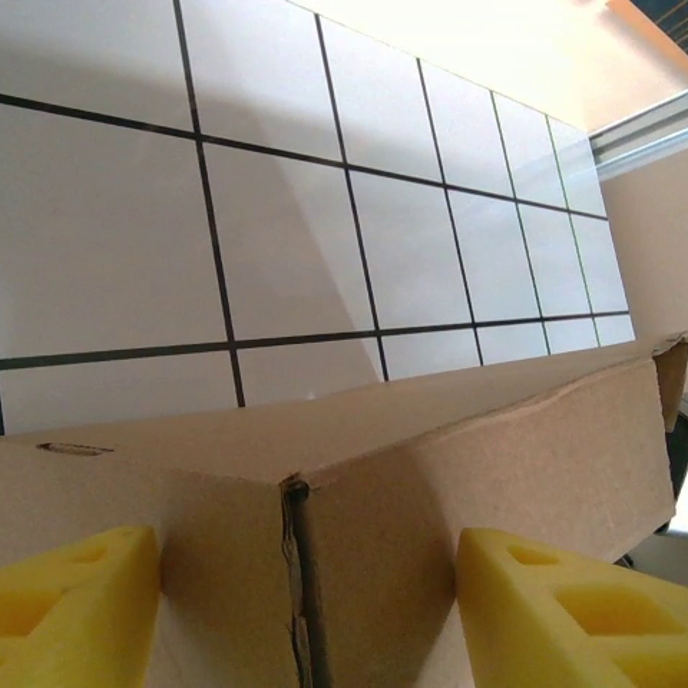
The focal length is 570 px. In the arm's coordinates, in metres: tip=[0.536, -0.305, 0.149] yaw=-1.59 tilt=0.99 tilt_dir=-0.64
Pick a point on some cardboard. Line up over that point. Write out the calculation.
Cardboard: at (307, 519)
Spot straight below the gripper: (305, 553)
Gap right in the picture ≈ -0.013 m
Gap up in the picture ≈ 0.006 m
Picture right, in the arm's axes = (cos(yaw), sin(yaw)) = (cos(-1.59), sin(-1.59)) = (-0.019, -1.000)
Picture up, in the arm's axes = (-sin(yaw), cos(yaw)) = (1.000, -0.019)
Move = gap right × picture right + gap up × picture up = -0.013 × (-0.019, -1.000) + 0.006 × (1.000, -0.019) = (0.006, 0.013) m
New position = tip + move = (0.536, -0.305) + (0.006, 0.013) = (0.542, -0.292) m
Distance to move = √(0.006² + 0.013²) = 0.014 m
Already lined up (within 0.02 m)? 0.014 < 0.02, so yes
